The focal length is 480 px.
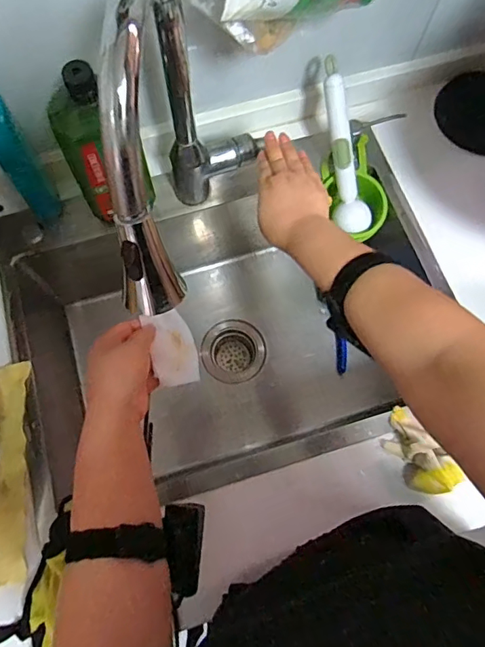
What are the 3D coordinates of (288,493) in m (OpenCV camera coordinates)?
(0.054, 0.202, 0.592)

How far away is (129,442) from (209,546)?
224mm

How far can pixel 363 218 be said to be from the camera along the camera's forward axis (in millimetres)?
725

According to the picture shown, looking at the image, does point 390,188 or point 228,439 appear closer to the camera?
point 390,188

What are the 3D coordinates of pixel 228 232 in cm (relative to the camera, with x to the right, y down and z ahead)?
(-3.0, -18.8, 97.2)

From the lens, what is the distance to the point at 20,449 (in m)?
0.594

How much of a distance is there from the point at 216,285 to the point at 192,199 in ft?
1.084

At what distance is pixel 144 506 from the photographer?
15.87 inches

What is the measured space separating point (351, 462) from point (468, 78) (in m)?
0.632

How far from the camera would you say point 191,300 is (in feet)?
3.347

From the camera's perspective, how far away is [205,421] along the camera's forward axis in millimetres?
990

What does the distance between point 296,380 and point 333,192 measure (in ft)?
1.414

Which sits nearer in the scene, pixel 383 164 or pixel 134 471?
pixel 134 471

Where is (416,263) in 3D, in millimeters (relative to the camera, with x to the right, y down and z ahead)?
(249, -87, 694)

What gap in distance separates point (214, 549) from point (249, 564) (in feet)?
0.141

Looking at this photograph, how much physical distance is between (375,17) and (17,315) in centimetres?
64.7

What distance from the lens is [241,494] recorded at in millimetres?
588

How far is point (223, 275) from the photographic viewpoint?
3.275 feet

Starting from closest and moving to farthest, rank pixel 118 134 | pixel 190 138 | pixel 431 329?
pixel 118 134 < pixel 431 329 < pixel 190 138

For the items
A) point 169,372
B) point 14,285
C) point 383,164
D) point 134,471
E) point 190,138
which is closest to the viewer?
point 134,471

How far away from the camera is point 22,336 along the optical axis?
0.652 meters

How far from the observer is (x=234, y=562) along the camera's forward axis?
1.850ft

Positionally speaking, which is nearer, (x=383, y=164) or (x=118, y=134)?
(x=118, y=134)
